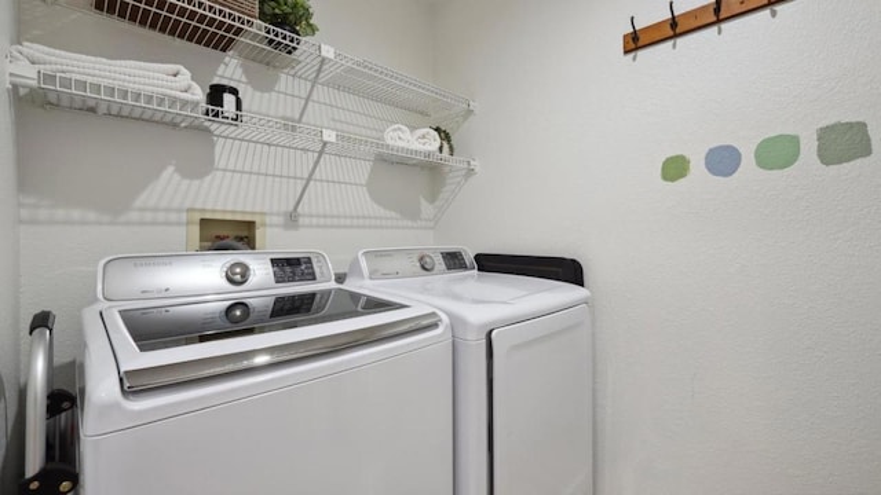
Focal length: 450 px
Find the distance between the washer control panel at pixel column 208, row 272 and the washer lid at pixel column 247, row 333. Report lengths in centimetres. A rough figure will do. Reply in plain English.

Close to 35 centimetres.

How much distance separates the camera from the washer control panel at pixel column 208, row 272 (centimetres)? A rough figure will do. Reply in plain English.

Maybe 103 centimetres.

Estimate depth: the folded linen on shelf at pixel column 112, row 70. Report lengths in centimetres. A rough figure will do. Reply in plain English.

Depth: 92 centimetres.

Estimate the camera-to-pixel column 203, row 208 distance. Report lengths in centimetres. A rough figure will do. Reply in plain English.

It's about 124 centimetres away.

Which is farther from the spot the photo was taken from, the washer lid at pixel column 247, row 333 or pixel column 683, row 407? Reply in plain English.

I'd go with pixel column 683, row 407.

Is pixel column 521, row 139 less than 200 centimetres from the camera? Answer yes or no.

yes

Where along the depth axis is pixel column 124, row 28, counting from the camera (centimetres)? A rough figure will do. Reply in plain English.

Close to 112 centimetres.

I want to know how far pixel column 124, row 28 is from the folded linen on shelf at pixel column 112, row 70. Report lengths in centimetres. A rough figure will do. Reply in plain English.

That's roughly 30 centimetres.

